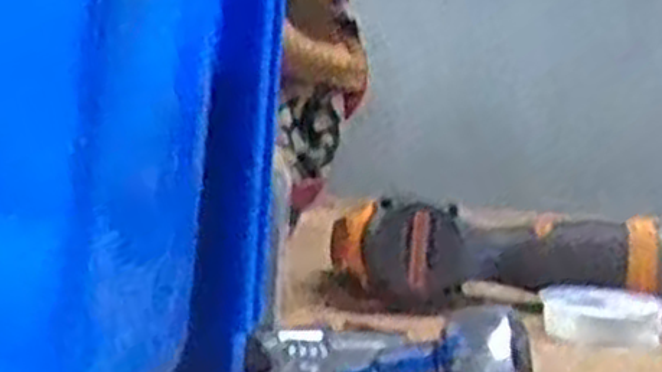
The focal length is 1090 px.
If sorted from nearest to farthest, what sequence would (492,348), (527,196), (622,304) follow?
(492,348), (622,304), (527,196)

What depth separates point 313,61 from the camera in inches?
23.87

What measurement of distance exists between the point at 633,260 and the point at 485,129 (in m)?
0.962

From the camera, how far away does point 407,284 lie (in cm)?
55.6

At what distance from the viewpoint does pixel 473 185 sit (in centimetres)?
162.0

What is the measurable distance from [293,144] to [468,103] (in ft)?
3.123

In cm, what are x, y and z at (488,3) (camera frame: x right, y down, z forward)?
(21.1, -24.4, 144.6)

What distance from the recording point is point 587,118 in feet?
4.948

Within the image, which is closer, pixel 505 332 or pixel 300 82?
pixel 505 332

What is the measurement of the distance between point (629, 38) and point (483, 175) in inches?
11.84

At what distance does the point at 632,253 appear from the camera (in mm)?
585

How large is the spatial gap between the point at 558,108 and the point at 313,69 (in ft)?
2.843

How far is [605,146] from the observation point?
177.0cm

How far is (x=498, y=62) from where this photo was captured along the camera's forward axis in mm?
1452

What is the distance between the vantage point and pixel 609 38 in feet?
4.505

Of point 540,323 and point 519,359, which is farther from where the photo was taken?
point 540,323

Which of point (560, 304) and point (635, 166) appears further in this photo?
point (635, 166)

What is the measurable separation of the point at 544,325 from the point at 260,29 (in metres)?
0.253

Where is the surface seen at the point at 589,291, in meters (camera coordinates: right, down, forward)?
(0.130, 0.053, 0.547)

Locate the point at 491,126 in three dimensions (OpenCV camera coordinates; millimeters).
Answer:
(225, -84, 1524)

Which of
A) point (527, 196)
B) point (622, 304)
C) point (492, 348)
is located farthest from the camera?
point (527, 196)

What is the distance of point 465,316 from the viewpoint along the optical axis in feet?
1.249

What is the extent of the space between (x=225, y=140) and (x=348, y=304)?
0.226 m
